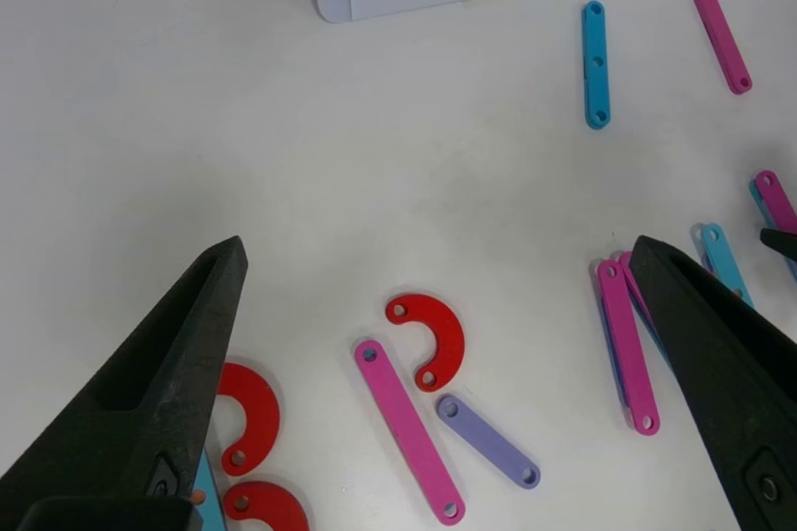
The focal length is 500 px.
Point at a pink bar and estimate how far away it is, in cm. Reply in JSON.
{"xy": [406, 427], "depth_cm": 32.3}
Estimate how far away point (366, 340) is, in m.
0.340
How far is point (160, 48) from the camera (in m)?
0.359
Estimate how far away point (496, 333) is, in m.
0.358
